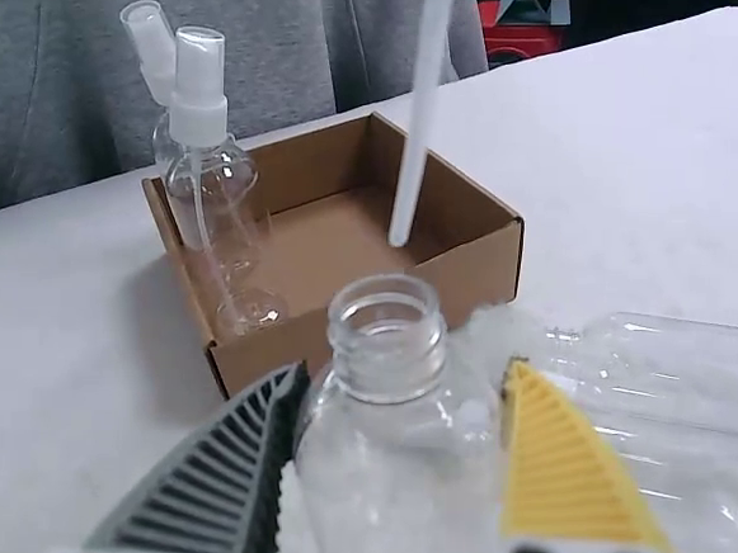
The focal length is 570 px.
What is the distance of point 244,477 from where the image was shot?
0.09 metres

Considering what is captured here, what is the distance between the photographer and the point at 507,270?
280mm

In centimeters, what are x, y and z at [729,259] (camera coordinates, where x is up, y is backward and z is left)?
(0.9, -30.8, -19.2)

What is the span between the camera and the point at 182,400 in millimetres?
263

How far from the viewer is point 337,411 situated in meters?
0.11

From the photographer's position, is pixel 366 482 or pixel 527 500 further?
pixel 366 482

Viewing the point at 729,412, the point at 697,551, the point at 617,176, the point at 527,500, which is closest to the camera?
the point at 527,500

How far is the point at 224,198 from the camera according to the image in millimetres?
255

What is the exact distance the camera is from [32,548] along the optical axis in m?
0.21

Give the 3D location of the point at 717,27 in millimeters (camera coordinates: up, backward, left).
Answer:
(258, -592, -360)

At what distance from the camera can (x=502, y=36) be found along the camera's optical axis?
152.0 centimetres

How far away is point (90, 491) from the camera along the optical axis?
0.23 metres

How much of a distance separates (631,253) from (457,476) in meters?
0.25

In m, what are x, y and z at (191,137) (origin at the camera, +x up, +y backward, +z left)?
(0.057, -0.234, 0.073)

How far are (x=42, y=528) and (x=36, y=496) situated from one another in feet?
0.05

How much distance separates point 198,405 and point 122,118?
0.27m

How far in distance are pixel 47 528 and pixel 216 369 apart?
0.08 m

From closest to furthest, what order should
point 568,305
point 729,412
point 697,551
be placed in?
1. point 697,551
2. point 729,412
3. point 568,305

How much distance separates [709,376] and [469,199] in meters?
0.14

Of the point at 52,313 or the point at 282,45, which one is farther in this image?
the point at 282,45

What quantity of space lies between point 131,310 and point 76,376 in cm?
4.8

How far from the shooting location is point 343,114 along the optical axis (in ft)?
1.58

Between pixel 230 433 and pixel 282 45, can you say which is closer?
pixel 230 433
